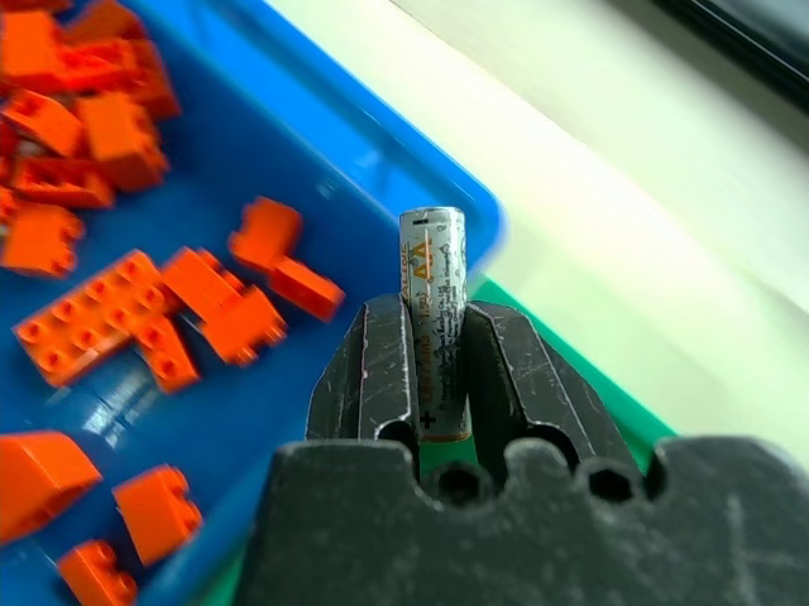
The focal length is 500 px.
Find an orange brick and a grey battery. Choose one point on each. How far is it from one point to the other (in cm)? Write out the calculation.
Orange brick: at (161, 518), depth ~ 17.8 cm
Grey battery: at (431, 232), depth ~ 10.3 cm
Offset across the image ~ 13.2 cm
Depth offset = 17.8 - 10.3 = 7.5 cm
Total distance = sqrt(offset across the image**2 + depth offset**2) = sqrt(13.2**2 + 7.5**2) = 15.2 cm
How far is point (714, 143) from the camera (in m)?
0.246
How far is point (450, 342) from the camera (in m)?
0.102
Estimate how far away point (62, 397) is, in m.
0.199
